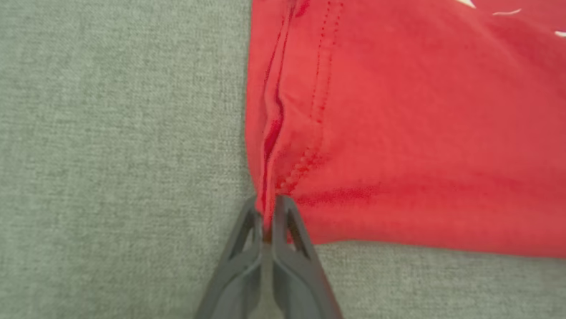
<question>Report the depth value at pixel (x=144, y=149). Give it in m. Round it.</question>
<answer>roughly 0.11 metres</answer>
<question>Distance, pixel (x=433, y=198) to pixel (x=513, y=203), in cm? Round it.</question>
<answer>roughly 3 centimetres</answer>
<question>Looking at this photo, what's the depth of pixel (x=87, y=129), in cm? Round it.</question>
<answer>roughly 10 centimetres</answer>
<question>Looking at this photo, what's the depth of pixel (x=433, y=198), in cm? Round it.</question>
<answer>roughly 12 centimetres</answer>
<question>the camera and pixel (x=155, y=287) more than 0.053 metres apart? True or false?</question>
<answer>true</answer>
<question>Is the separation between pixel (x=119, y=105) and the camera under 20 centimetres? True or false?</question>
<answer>true</answer>
